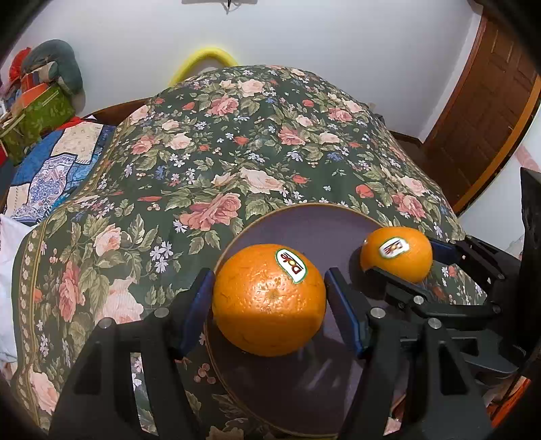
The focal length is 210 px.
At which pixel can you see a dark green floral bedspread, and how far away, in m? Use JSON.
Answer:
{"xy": [236, 152], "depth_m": 0.292}

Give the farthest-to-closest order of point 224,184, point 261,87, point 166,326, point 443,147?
1. point 443,147
2. point 261,87
3. point 224,184
4. point 166,326

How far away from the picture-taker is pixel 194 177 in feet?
0.830

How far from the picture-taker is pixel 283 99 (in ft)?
1.243

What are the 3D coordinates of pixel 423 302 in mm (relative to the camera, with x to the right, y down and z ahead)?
(87, 48, 88)

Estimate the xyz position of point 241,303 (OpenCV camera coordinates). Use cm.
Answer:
(-1.4, 4.0, 9.2)

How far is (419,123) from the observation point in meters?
1.575

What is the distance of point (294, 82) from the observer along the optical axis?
1.367 feet

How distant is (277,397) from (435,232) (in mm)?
264

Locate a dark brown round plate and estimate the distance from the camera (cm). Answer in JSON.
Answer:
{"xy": [304, 220], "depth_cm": 17.8}

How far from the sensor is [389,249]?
0.437 feet

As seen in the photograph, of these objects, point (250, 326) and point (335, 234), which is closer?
point (250, 326)

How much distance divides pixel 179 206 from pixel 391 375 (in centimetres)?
20.7

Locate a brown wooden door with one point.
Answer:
(487,112)

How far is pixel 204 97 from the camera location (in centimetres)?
36.2

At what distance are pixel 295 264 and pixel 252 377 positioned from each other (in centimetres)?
8.0

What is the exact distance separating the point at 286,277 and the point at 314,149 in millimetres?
272

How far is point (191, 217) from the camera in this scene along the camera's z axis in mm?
186

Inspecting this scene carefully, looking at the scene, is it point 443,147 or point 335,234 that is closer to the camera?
point 335,234

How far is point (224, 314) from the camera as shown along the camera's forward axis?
95mm

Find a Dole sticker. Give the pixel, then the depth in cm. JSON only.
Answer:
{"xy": [291, 266], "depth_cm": 10.2}
